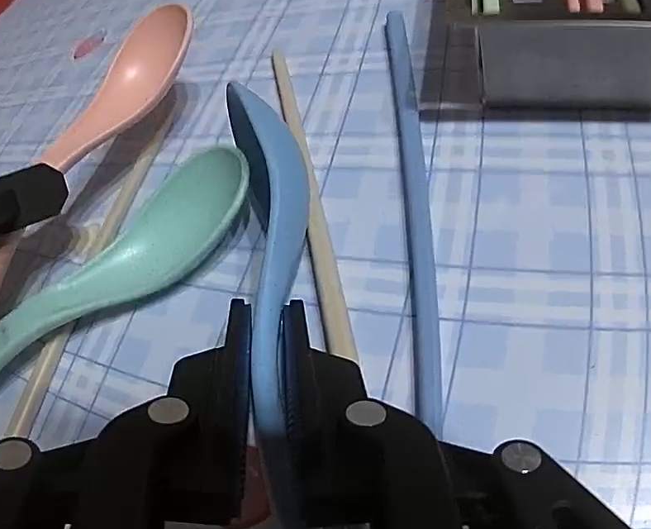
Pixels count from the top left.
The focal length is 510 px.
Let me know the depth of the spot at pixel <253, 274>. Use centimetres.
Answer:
about 15.8 centimetres
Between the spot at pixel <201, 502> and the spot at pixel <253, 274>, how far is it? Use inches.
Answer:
about 3.7 inches
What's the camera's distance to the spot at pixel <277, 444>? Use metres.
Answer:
about 0.111 metres
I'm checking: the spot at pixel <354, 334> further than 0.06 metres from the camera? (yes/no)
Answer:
yes
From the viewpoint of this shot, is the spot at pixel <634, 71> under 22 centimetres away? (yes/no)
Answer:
yes
